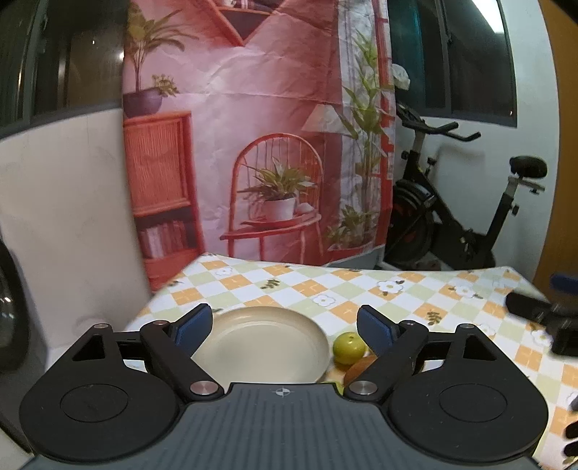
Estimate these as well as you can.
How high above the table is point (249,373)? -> About 0 centimeters
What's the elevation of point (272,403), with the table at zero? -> About 23 centimeters
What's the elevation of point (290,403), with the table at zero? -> About 23 centimeters
